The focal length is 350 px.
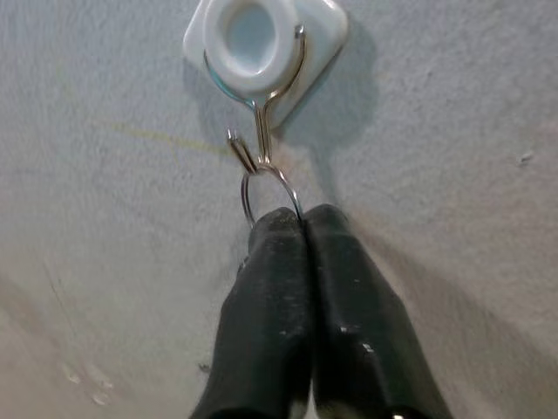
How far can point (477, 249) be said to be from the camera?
107 mm

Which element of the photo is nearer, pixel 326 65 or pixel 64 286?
pixel 326 65

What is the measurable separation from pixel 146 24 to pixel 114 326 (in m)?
0.171

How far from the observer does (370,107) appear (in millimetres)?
103

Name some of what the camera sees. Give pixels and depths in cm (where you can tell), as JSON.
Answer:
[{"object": "white square wall hook", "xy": [261, 39], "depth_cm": 10.4}, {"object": "thin silver key ring", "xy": [269, 187]}]

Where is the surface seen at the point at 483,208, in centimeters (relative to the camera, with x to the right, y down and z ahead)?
(6.0, 0.1, 10.1)

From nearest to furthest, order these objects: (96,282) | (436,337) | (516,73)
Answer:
(516,73) < (436,337) < (96,282)

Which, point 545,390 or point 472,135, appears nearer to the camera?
point 472,135

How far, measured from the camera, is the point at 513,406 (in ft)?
0.414

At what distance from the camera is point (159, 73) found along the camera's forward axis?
128mm

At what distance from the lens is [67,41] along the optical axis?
5.47 inches

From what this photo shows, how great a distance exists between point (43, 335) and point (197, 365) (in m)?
0.142

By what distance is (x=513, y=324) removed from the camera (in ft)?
0.371

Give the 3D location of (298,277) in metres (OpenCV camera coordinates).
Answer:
(0.004, 0.014, 0.067)

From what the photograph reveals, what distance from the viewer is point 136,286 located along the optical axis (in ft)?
0.611

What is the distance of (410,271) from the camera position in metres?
0.120

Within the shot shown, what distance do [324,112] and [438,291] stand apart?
0.234 ft
